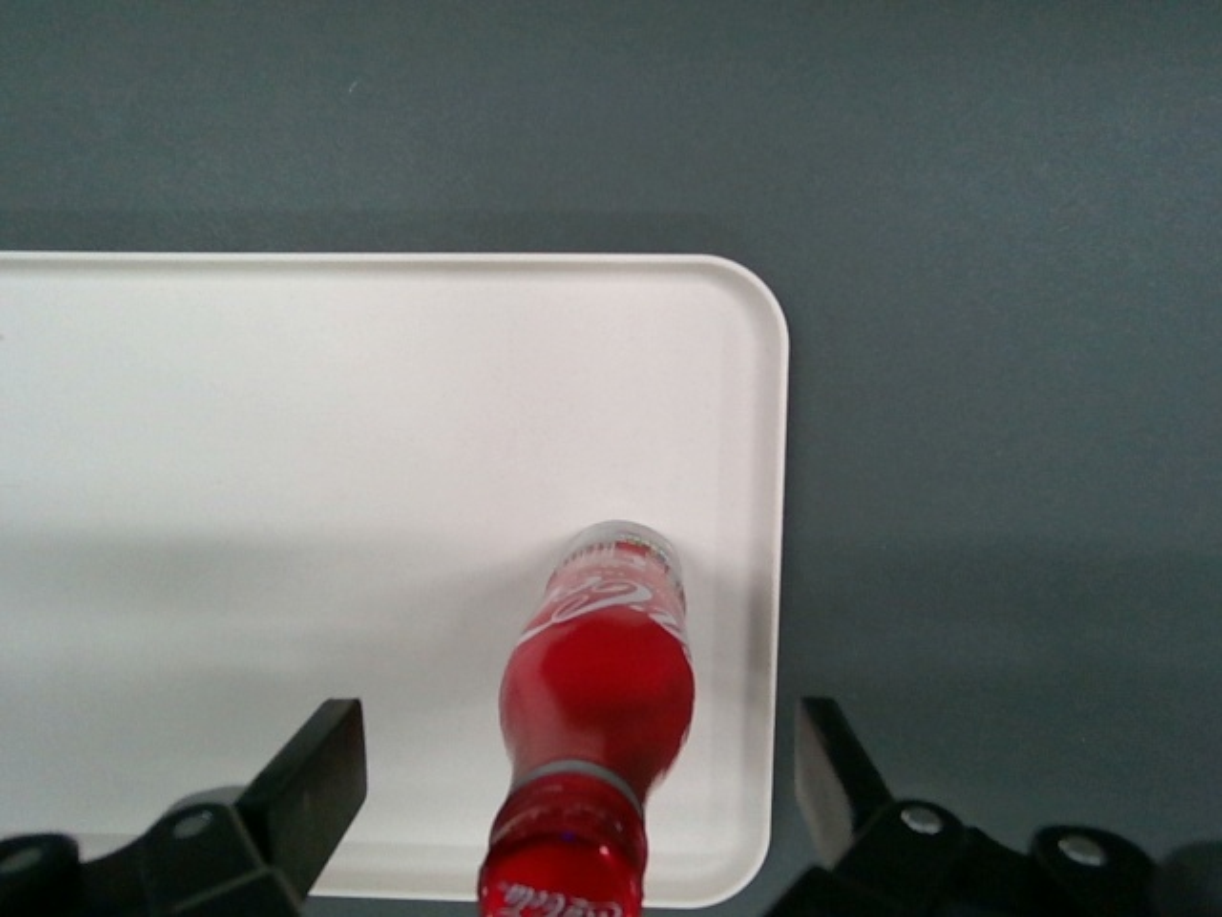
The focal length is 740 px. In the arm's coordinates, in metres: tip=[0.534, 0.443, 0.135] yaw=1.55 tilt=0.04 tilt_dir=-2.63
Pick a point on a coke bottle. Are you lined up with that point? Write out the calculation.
Coke bottle: at (596, 738)
Spot straight below the gripper: (582, 673)
Error right in the image: about 0.004 m
Error up in the image: about -0.009 m
Image right, in the arm's axes = (cos(yaw), sin(yaw)) = (cos(1.55), sin(1.55)) = (0.021, 1.000)
Image up, in the arm's axes = (-sin(yaw), cos(yaw)) = (-1.000, 0.021)
Move = error right * image right + error up * image up = 0.004 * (0.021, 1.000) + (-0.009) * (-1.000, 0.021) = (0.009, 0.004) m
Target = tip + move = (0.534, 0.443) + (0.009, 0.004) = (0.543, 0.447) m
Length of the move = sqrt(0.009^2 + 0.004^2) = 0.010 m
Lined up (within 0.02 m)? 0.010 < 0.02, so yes
